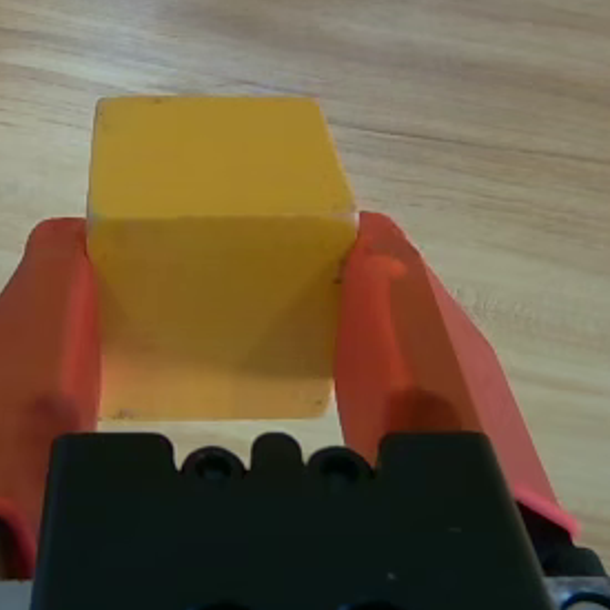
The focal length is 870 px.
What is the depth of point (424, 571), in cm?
6.9
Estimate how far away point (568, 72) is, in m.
0.251
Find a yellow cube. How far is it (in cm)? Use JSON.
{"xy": [225, 222], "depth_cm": 12.7}
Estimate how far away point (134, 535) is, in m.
0.072
